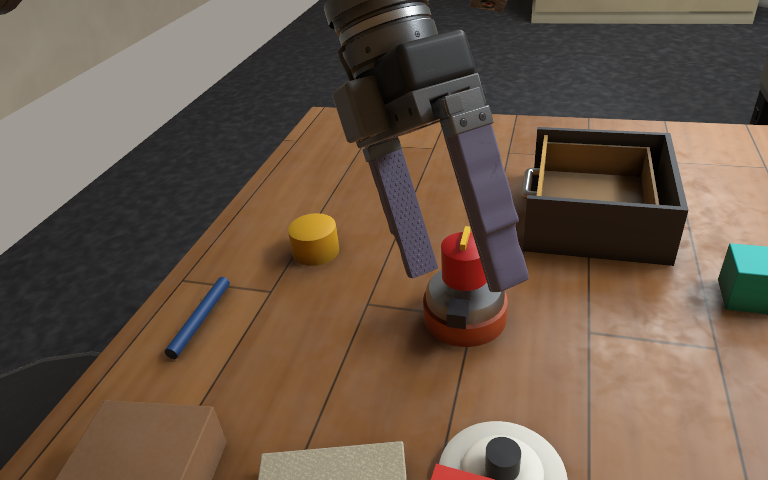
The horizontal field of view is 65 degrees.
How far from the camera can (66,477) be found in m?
0.549

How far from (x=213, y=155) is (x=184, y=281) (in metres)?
2.056

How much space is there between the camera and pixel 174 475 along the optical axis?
54.2 cm

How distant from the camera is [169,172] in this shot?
2.704m

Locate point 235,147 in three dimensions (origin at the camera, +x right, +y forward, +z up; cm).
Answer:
(-70.6, 285.8, 44.0)

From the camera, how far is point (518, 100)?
3.048m

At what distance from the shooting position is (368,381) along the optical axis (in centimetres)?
69.1

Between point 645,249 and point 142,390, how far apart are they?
0.665 meters

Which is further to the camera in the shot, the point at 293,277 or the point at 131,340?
the point at 293,277

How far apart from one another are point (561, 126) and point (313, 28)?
3514mm

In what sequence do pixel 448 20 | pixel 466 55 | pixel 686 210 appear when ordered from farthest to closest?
pixel 448 20 → pixel 686 210 → pixel 466 55

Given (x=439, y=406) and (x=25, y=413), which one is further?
(x=25, y=413)

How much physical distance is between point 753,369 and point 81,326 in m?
1.852

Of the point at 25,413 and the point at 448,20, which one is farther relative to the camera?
the point at 448,20

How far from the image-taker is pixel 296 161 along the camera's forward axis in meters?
1.140

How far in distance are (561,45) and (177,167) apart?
237.2cm

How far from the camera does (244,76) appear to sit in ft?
11.915

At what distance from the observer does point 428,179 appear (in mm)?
1048

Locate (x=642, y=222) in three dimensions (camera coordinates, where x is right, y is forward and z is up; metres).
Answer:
(0.339, 0.788, 0.023)

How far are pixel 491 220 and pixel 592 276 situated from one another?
514 millimetres

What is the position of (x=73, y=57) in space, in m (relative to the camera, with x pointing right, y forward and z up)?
(-1.975, 3.825, 1.161)

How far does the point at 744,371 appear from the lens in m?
0.662

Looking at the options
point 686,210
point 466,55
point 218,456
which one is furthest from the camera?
point 686,210
